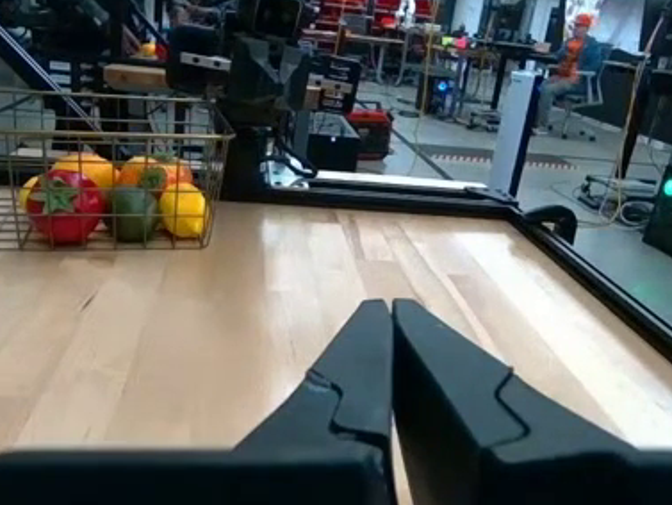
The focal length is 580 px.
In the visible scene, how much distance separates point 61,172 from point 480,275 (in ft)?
1.44

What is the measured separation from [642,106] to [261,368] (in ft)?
11.36

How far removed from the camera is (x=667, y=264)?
313.7 cm

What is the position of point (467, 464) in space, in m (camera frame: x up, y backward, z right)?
(-0.023, -0.064, 0.014)

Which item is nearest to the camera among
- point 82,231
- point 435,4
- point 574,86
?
point 82,231

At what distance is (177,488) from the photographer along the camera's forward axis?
37 millimetres

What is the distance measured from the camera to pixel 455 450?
0.07m

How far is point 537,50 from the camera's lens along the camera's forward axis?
4454 mm

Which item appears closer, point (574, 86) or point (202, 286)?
point (202, 286)

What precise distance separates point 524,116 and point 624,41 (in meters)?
1.92

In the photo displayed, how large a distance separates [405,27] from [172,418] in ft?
15.42

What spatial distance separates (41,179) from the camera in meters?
0.57

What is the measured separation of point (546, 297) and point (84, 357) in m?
0.43

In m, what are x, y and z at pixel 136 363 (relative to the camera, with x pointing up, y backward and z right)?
(-0.077, -0.407, -0.140)

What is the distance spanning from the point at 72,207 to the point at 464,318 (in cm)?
38.6

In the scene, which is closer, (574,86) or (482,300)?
(482,300)

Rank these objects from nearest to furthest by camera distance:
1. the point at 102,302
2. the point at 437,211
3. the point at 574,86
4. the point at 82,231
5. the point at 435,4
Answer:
the point at 102,302, the point at 82,231, the point at 437,211, the point at 574,86, the point at 435,4

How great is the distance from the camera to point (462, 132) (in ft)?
15.42

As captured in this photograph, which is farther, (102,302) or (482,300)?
(482,300)

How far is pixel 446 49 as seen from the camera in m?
4.74

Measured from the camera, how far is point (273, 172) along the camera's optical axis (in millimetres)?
806

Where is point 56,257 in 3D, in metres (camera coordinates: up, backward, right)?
(-0.005, -0.547, -0.266)

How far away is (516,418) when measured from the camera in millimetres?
65
